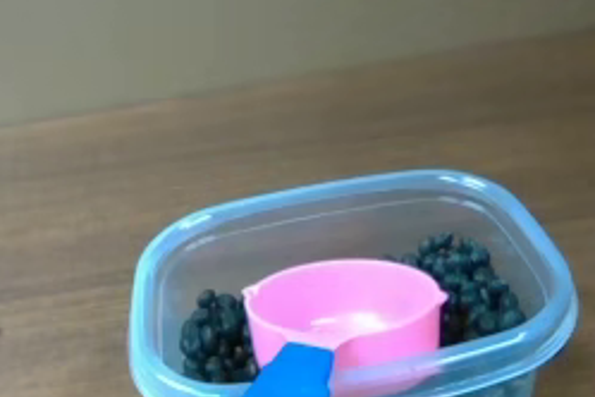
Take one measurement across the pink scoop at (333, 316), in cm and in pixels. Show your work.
Physical span ~ 7.3 cm
Edge pixels: (253, 333), (445, 294)
Span in the image = sqrt((445 - 253)**2 + (333 - 294)**2) = 196 px
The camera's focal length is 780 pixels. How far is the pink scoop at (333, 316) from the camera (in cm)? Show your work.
Distance from the camera = focal length * physical span / span in the image = 780 * 7.3 / 196 = 29.1 cm
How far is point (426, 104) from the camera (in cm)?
56.8
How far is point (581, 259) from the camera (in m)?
0.39
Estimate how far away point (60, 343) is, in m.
0.39
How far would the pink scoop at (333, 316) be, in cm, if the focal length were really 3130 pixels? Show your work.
Distance from the camera = focal length * physical span / span in the image = 3130 * 7.3 / 196 = 116.6 cm
